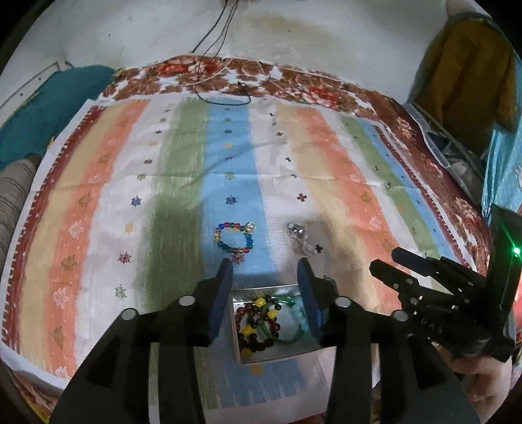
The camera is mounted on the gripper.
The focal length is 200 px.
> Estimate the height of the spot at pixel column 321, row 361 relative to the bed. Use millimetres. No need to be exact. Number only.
16
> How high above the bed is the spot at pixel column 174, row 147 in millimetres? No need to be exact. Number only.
0
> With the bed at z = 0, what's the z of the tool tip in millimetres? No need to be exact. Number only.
170
